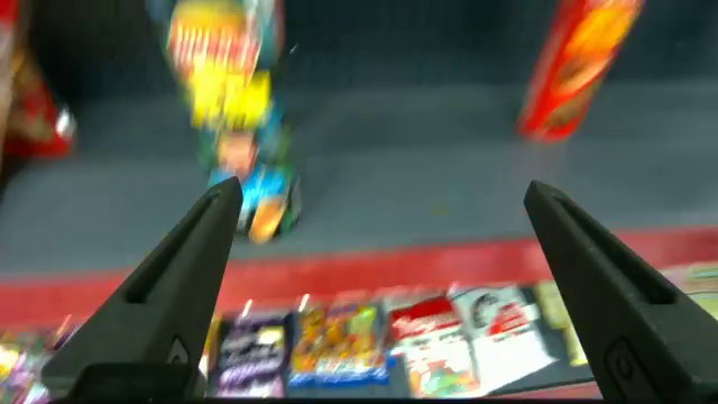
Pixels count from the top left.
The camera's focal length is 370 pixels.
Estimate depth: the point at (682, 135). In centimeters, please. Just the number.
44.6
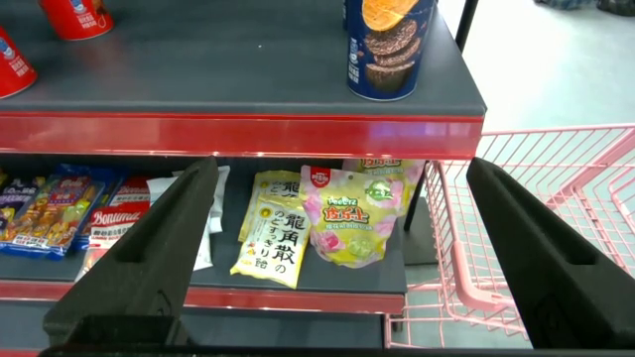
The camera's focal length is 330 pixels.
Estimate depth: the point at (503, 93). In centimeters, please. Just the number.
199.3
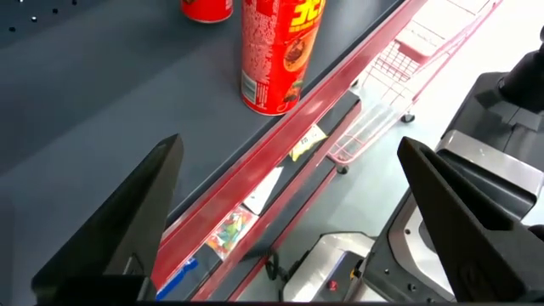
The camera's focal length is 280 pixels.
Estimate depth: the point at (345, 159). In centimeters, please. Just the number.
121.3
